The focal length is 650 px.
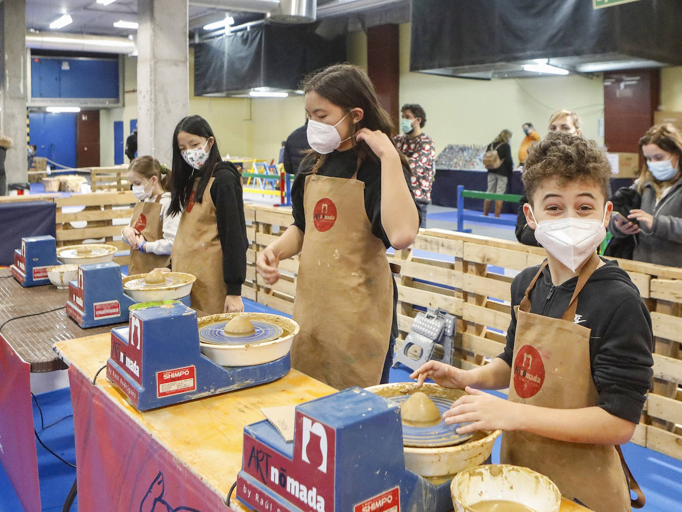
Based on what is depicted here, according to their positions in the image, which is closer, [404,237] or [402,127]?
[404,237]

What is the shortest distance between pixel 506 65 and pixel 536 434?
9.41 meters

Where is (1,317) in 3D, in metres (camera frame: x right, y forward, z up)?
(-1.37, 2.65, -0.25)

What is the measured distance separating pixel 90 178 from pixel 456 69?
13.6 m

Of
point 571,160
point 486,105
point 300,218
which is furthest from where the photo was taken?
point 486,105

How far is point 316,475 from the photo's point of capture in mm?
1046

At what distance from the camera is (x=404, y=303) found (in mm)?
4843

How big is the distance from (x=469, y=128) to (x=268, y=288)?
9132 millimetres

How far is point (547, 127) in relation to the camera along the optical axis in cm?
1257

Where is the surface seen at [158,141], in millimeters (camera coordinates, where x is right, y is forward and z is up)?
(-2077, 7425, 1299)

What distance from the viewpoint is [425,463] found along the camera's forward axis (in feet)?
3.81

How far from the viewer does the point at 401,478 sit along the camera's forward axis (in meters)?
1.11

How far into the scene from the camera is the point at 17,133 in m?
13.0

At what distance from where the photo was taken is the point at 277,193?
13038 mm

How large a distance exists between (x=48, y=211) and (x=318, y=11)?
1063 cm

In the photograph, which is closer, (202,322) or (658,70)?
(202,322)

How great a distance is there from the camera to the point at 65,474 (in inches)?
124

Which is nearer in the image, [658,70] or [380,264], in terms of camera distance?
[380,264]

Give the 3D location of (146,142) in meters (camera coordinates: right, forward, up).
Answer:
(-2.23, 7.47, 1.30)

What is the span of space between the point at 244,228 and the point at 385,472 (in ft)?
6.78

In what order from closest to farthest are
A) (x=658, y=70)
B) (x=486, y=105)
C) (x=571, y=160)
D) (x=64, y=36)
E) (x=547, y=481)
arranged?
(x=547, y=481)
(x=571, y=160)
(x=658, y=70)
(x=486, y=105)
(x=64, y=36)

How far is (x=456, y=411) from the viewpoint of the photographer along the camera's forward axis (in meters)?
1.23

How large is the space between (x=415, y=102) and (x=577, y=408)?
14.6m
